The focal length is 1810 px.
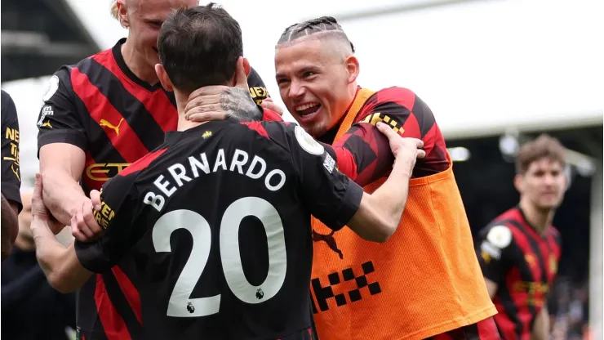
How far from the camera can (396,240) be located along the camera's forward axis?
23.3 feet

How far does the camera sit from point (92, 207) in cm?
580

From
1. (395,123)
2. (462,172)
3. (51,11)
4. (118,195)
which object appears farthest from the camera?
(462,172)

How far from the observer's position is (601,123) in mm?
27469

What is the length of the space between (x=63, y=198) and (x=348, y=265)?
1266 millimetres

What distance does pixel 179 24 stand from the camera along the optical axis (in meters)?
5.75

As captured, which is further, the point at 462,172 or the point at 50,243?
the point at 462,172

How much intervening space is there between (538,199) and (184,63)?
1047 cm

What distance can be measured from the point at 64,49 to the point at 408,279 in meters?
26.4

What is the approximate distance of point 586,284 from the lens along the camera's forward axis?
4116cm

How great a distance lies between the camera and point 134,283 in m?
6.83

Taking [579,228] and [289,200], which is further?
[579,228]

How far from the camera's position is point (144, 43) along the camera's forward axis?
23.2 ft

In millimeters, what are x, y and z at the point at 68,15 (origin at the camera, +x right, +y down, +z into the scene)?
(-3827, -2531, 29672)

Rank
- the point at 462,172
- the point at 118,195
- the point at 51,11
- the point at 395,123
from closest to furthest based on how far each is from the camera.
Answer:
1. the point at 118,195
2. the point at 395,123
3. the point at 51,11
4. the point at 462,172

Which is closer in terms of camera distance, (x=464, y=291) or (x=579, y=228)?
(x=464, y=291)

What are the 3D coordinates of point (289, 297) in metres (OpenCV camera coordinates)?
(-0.04, 0.41, 5.80)

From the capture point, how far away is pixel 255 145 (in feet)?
18.4

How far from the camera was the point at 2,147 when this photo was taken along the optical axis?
7937 mm

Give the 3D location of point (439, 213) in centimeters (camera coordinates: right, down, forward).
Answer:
(54, 17, 716)

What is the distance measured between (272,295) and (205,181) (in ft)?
1.43

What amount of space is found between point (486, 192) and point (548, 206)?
2826cm

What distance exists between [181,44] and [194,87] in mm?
161
